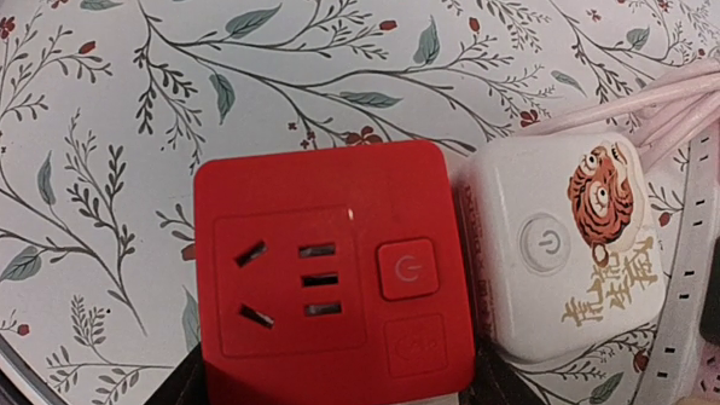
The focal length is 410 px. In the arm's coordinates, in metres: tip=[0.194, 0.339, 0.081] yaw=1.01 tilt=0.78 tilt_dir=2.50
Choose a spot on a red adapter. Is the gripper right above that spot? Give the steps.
Red adapter: pixel (335, 307)
Where the gripper would land: (340, 360)
Error right in the picture ≈ -0.002 m
Error up in the picture ≈ 0.014 m
Picture right, in the arm's axes = (cos(yaw), sin(yaw)) = (cos(1.01), sin(1.01)) = (0.532, 0.847)
Picture up, in the arm's axes = (-sin(yaw), cos(yaw)) = (-0.847, 0.532)
Move = error right · picture right + error up · picture up = -0.002 · (0.532, 0.847) + 0.014 · (-0.847, 0.532) = (-0.013, 0.006) m
Target = tip + move = (0.194, 0.339) + (-0.013, 0.006) = (0.181, 0.345) m
Distance to move = √((-0.013)² + 0.006²) = 0.014 m
Lined up (within 0.02 m)? 0.014 < 0.02, so yes
